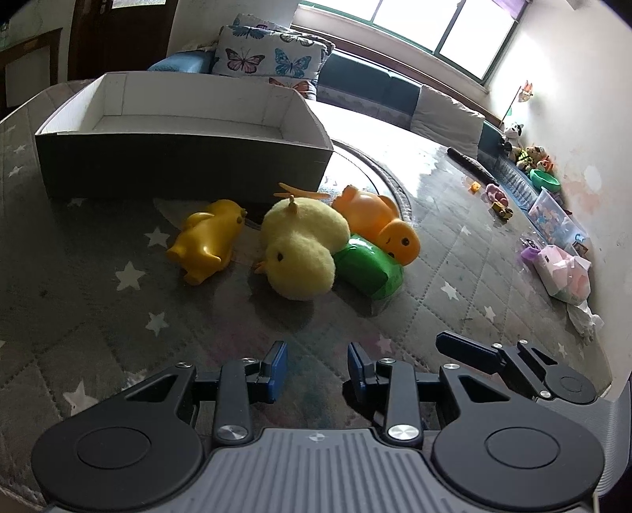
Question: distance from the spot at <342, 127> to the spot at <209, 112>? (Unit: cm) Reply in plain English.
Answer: Somewhere around 25.9 cm.

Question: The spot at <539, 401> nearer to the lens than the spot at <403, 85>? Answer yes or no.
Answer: yes

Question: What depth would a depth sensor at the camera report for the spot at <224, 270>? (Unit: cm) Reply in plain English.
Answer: Around 21.3 cm.

